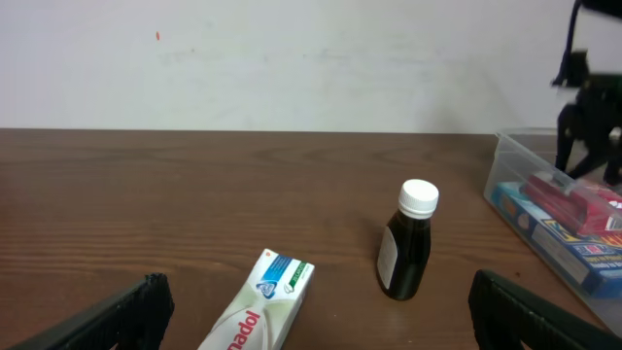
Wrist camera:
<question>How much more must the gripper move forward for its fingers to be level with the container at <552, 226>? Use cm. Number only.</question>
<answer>20</answer>
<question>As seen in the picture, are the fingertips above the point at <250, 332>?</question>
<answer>yes</answer>
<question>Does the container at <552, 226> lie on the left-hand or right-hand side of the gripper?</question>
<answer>right</answer>
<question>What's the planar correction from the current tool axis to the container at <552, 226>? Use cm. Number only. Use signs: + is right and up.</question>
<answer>[25, -12]</answer>
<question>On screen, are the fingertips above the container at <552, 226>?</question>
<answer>no</answer>
